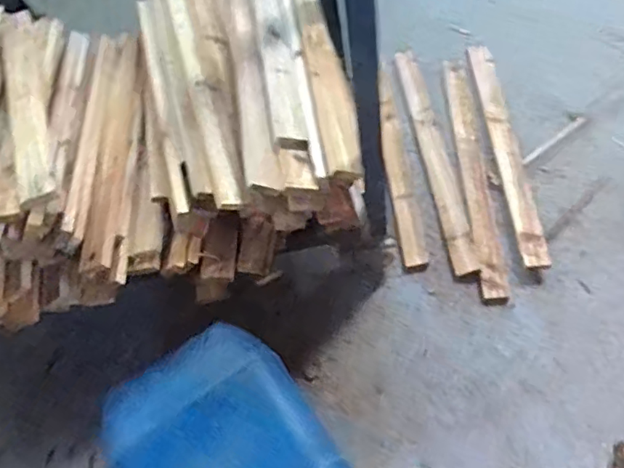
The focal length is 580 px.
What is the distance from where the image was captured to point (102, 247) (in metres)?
0.91

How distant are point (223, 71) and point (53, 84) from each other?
29.1 centimetres

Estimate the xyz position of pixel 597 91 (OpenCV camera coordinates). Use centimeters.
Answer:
(66.6, -33.1, 135.0)

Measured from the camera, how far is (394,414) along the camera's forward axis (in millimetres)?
1072

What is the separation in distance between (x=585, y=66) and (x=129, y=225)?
1121 millimetres

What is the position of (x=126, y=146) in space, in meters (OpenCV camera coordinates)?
(-0.325, -0.153, 1.011)

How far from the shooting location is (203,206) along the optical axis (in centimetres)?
90.4

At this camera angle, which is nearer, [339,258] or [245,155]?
[245,155]

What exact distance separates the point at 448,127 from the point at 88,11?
3.256 ft

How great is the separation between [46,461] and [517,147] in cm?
116.2

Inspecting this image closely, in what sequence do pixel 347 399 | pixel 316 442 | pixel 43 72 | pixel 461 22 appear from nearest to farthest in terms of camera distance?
pixel 316 442 < pixel 43 72 < pixel 347 399 < pixel 461 22

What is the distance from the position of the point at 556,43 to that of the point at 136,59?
1.01m

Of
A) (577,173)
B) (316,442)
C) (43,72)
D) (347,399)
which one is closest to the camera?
(316,442)

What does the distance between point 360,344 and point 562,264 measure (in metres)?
0.43

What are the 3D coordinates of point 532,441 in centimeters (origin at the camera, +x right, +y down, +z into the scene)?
(39.1, 36.8, 102.8)

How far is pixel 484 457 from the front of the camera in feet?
3.36

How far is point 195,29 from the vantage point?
101.3 centimetres

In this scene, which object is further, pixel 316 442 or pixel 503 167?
pixel 503 167

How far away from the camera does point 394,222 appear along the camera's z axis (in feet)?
4.12

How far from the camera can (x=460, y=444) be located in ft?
3.41

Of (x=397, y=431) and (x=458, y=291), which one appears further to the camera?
(x=458, y=291)

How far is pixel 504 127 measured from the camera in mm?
1297

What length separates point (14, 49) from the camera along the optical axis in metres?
0.97
